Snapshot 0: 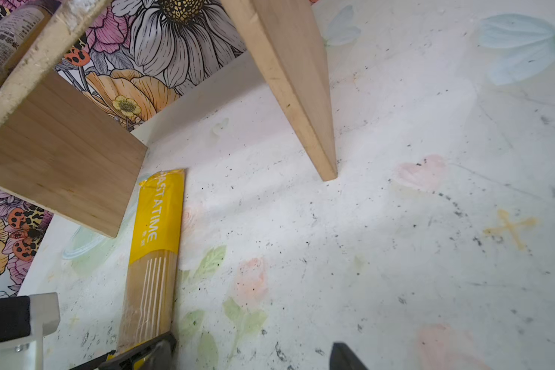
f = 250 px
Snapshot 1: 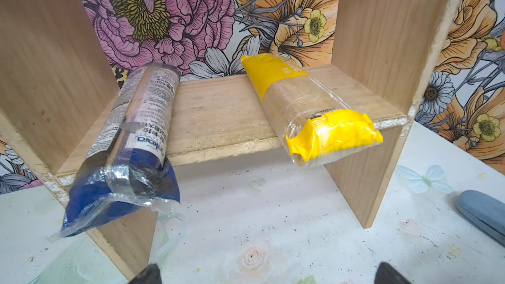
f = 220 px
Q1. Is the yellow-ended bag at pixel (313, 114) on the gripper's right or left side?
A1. The answer is right.

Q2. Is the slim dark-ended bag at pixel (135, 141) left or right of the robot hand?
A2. Going by the photo, left.

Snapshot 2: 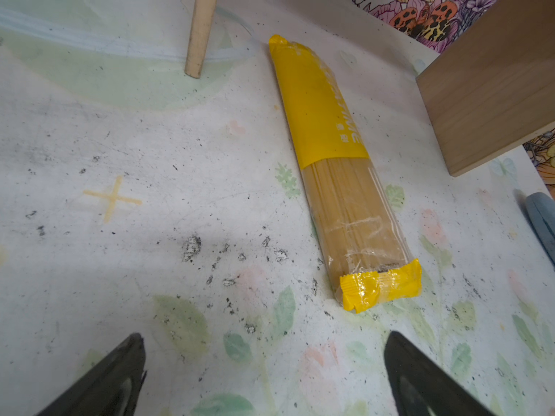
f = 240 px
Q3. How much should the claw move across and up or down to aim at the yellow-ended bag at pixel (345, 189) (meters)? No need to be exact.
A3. 0.07 metres right and 0.01 metres up.

